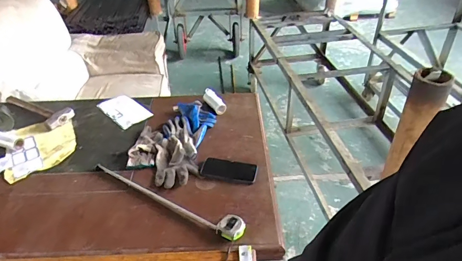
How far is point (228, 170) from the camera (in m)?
1.01
